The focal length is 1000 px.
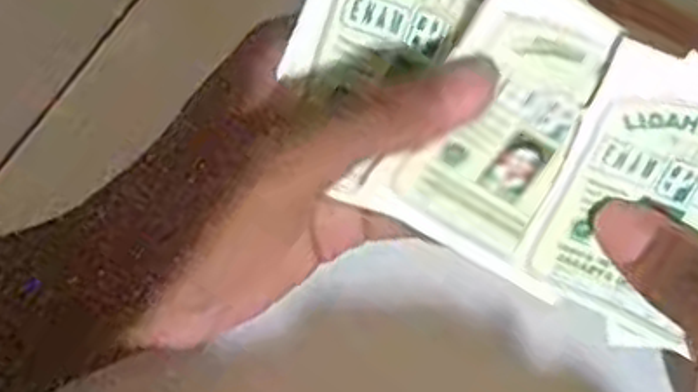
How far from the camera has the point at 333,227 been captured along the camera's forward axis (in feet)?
1.05

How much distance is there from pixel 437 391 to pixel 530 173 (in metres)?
0.11

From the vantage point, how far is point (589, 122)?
0.862 feet

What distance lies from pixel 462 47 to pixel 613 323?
0.10 metres

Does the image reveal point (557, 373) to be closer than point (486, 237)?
No

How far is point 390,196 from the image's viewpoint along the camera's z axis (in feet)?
0.96

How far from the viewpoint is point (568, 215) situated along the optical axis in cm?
28.1

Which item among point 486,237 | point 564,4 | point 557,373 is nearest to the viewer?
point 564,4

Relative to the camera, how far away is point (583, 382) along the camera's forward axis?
33.1 centimetres

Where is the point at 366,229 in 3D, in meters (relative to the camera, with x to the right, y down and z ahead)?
(0.006, 0.011, 0.322)

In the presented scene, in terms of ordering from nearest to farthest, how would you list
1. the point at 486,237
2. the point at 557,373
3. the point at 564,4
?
the point at 564,4 → the point at 486,237 → the point at 557,373

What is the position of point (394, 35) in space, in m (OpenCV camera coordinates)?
(0.013, -0.045, 0.277)

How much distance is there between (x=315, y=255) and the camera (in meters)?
0.33

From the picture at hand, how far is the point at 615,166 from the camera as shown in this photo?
0.883 feet

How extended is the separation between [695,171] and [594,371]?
9.3 centimetres

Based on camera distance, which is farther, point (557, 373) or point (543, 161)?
point (557, 373)

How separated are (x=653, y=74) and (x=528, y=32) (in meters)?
0.03

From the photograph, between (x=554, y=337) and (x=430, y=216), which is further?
(x=554, y=337)

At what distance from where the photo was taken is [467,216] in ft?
0.95

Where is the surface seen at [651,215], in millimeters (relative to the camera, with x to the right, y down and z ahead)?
(82, 5, 267)

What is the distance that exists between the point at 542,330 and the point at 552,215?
6.8 cm

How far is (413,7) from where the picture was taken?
0.27 meters
